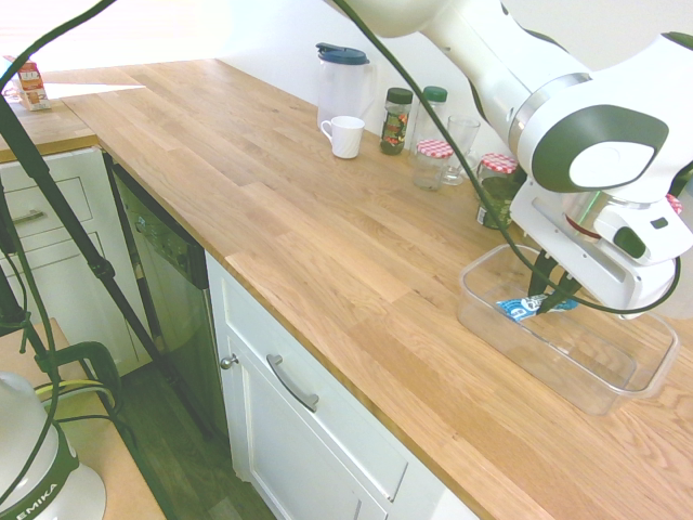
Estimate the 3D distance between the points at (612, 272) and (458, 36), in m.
0.29
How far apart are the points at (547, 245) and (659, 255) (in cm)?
13.8
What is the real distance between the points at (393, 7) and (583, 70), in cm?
20.7
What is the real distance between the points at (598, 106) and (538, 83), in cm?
6.1
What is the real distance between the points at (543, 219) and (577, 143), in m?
0.20
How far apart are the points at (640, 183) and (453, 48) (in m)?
0.21
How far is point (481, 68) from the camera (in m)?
0.41
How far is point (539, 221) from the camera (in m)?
0.53
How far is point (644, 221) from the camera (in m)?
0.41
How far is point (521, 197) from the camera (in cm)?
54.3
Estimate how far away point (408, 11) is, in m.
0.25
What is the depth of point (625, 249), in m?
0.42
